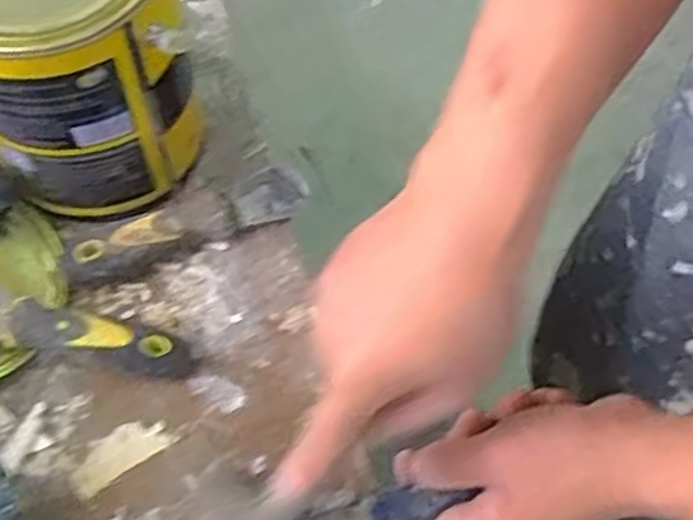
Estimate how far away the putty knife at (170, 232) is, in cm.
54.8
